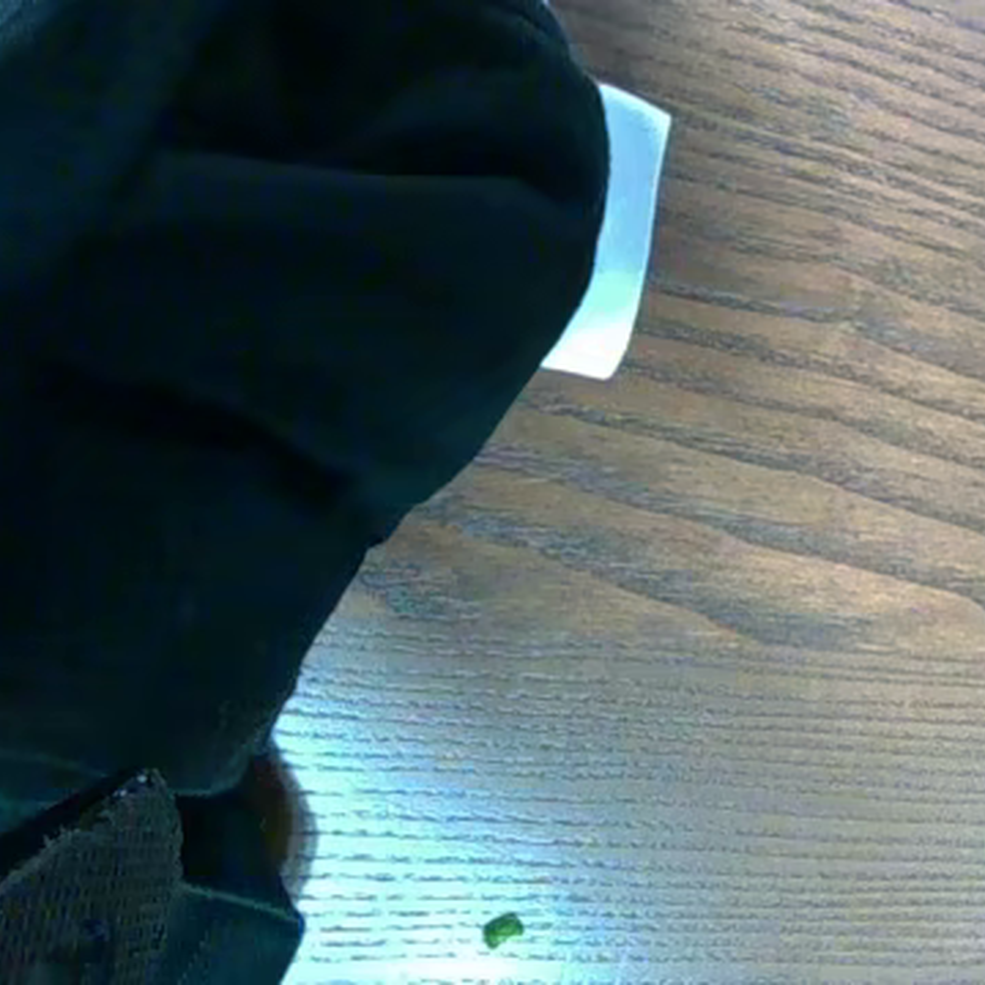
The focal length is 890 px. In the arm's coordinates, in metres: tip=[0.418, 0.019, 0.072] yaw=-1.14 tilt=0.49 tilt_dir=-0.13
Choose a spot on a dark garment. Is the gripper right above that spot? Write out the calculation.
Dark garment: at (138, 274)
Going straight down, the gripper lands at: (448, 648)
Error right in the picture ≈ -0.048 m
Error up in the picture ≈ 0.062 m
Picture right, in the arm's axes = (cos(yaw), sin(yaw)) = (cos(-1.14), sin(-1.14)) = (0.418, -0.909)
Picture up, in the arm's axes = (-sin(yaw), cos(yaw)) = (0.909, 0.418)
Move = error right × picture right + error up × picture up = -0.048 × (0.418, -0.909) + 0.062 × (0.909, 0.418) = (0.036, 0.070) m
New position = tip + move = (0.418, 0.019) + (0.036, 0.070) = (0.454, 0.089) m
Distance to move = √(0.036² + 0.070²) = 0.079 m
Lined up (within 0.02 m)? 0.079 ≥ 0.02, so no
